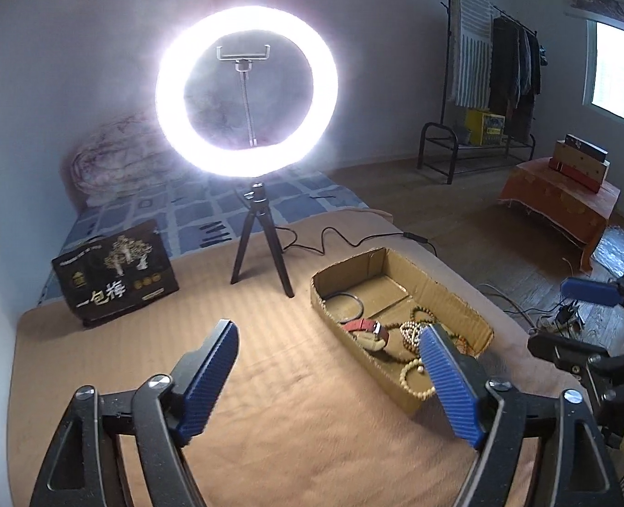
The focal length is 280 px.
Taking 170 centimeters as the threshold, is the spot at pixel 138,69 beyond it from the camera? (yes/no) No.
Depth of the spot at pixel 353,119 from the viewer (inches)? 70.8 inches.
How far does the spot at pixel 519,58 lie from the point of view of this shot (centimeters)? 129.4 centimeters.
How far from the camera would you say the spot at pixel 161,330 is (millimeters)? 436 millimeters.
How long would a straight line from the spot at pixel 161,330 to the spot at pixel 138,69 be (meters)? 1.254 meters.
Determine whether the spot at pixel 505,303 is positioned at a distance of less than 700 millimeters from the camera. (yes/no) No.
